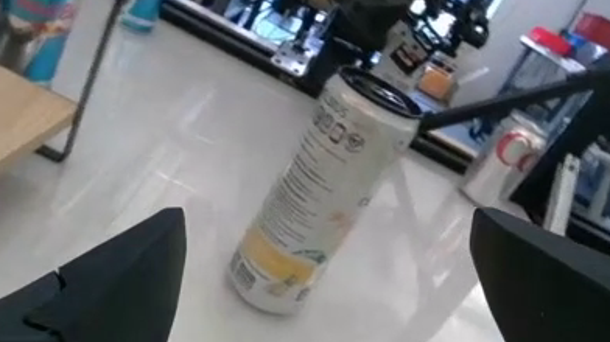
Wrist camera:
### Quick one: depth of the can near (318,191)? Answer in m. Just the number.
0.286

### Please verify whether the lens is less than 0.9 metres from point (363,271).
yes

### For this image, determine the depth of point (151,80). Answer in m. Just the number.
0.535

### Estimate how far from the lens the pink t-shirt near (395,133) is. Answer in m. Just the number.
not in this picture

